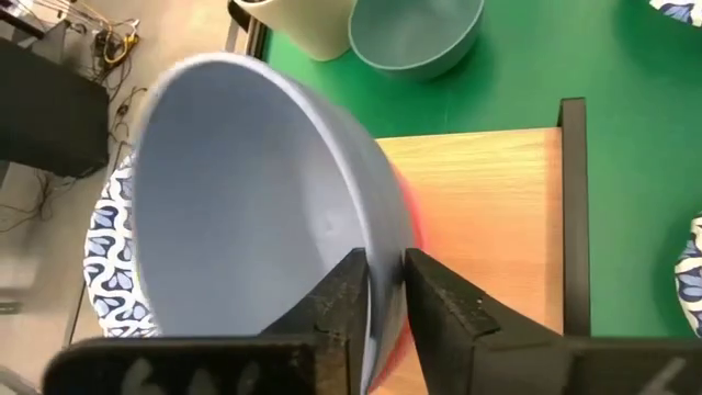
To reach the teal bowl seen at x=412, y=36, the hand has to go right.
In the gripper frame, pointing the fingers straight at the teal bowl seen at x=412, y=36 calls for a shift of 0.061 m right and 0.098 m up.
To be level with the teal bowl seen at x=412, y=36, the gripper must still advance 0.386 m.
